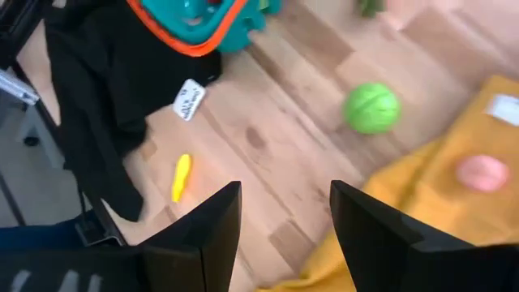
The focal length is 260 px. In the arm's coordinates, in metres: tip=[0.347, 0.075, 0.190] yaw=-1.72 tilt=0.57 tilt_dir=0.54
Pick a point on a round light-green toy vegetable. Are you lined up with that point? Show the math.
Round light-green toy vegetable: at (371, 106)
Going straight down, the gripper lands at: (341, 174)
Gap right in the image ≈ 0.034 m
Gap up in the image ≈ 0.066 m
Image right, in the arm's axes = (cos(yaw), sin(yaw)) = (cos(-1.72), sin(-1.72)) = (-0.149, -0.989)
Image up, in the arm's axes = (-sin(yaw), cos(yaw)) = (0.989, -0.149)
Move = gap right × image right + gap up × image up = 0.034 × (-0.149, -0.989) + 0.066 × (0.989, -0.149) = (0.060, -0.043) m
Goal = tip + move = (0.347, 0.075) + (0.060, -0.043) = (0.407, 0.032) m
Length of the move = √(0.060² + (-0.043)²) = 0.074 m
Lined up (within 0.02 m)? 0.074 ≥ 0.02, so no
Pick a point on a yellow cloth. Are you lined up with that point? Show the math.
Yellow cloth: at (415, 185)
Going straight down, the gripper lands at: (341, 174)
Gap right in the image ≈ 0.070 m
Gap up in the image ≈ -0.009 m
Image right, in the arm's axes = (cos(yaw), sin(yaw)) = (cos(-1.72), sin(-1.72)) = (-0.149, -0.989)
Image up, in the arm's axes = (-sin(yaw), cos(yaw)) = (0.989, -0.149)
Move = gap right × image right + gap up × image up = 0.070 × (-0.149, -0.989) + (-0.009) × (0.989, -0.149) = (-0.019, -0.068) m
Goal = tip + move = (0.347, 0.075) + (-0.019, -0.068) = (0.328, 0.007) m
Length of the move = √((-0.019)² + (-0.068)²) = 0.071 m
Lined up (within 0.02 m)? 0.071 ≥ 0.02, so no
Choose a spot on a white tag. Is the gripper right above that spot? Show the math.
White tag: at (190, 96)
Going straight down, the gripper lands at: (341, 174)
Gap right in the image ≈ -0.193 m
Gap up in the image ≈ 0.102 m
Image right, in the arm's axes = (cos(yaw), sin(yaw)) = (cos(-1.72), sin(-1.72)) = (-0.149, -0.989)
Image up, in the arm's axes = (-sin(yaw), cos(yaw)) = (0.989, -0.149)
Move = gap right × image right + gap up × image up = -0.193 × (-0.149, -0.989) + 0.102 × (0.989, -0.149) = (0.130, 0.176) m
Goal = tip + move = (0.347, 0.075) + (0.130, 0.176) = (0.477, 0.251) m
Length of the move = √(0.130² + 0.176²) = 0.219 m
Lined up (within 0.02 m)? 0.219 ≥ 0.02, so no
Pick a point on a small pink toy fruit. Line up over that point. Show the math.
Small pink toy fruit: at (482, 173)
Going straight down, the gripper lands at: (341, 174)
Gap right in the image ≈ 0.118 m
Gap up in the image ≈ 0.005 m
Image right, in the arm's axes = (cos(yaw), sin(yaw)) = (cos(-1.72), sin(-1.72)) = (-0.149, -0.989)
Image up, in the arm's axes = (-sin(yaw), cos(yaw)) = (0.989, -0.149)
Move = gap right × image right + gap up × image up = 0.118 × (-0.149, -0.989) + 0.005 × (0.989, -0.149) = (-0.013, -0.117) m
Goal = tip + move = (0.347, 0.075) + (-0.013, -0.117) = (0.334, -0.042) m
Length of the move = √((-0.013)² + (-0.117)²) = 0.118 m
Lined up before moving (within 0.02 m)? 0.118 ≥ 0.02, so no
